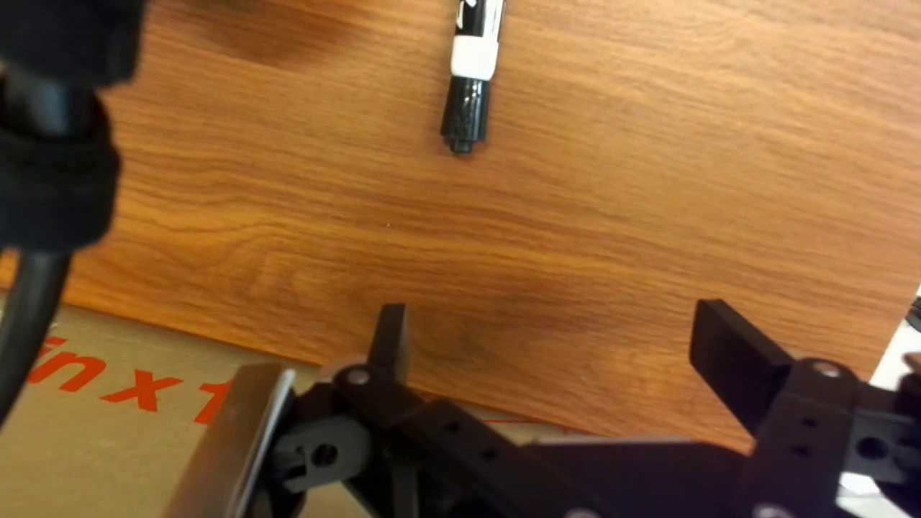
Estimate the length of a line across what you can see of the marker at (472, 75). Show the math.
Real size: about 1.6 cm
Edge pixels: (451, 73), (491, 78)
Size in pixels = sqrt((491 - 451)^2 + (78 - 73)^2) = 40 px
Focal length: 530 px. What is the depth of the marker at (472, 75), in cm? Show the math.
Depth = focal length * real size / size in pixels = 530 * 1.6 / 40 = 21.2 cm
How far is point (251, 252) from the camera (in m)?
0.25
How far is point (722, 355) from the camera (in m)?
0.14
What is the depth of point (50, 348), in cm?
23.5
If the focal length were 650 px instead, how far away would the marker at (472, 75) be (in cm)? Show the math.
Depth = focal length * real size / size in pixels = 650 * 1.6 / 40 = 26.0 cm
